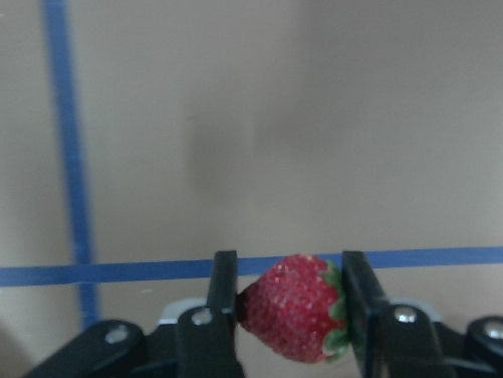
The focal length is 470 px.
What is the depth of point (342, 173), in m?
0.223
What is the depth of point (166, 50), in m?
0.196
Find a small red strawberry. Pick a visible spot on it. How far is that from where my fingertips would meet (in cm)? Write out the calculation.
Where the fingertips would meet: pixel (290, 282), depth ≈ 15.9 cm
Small red strawberry: pixel (295, 307), depth ≈ 13.4 cm
Ahead = object depth − fingertip depth = 13.4 − 15.9 = -2.5 cm
Right of the fingertips ≈ 0.0 cm
Down from the fingertips ≈ 0.1 cm
Straight-line distance = √(ahead² + right² + down²) = √((-2.5)² + 0.0² + 0.1²) = 2.5 cm
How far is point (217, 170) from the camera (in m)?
0.212
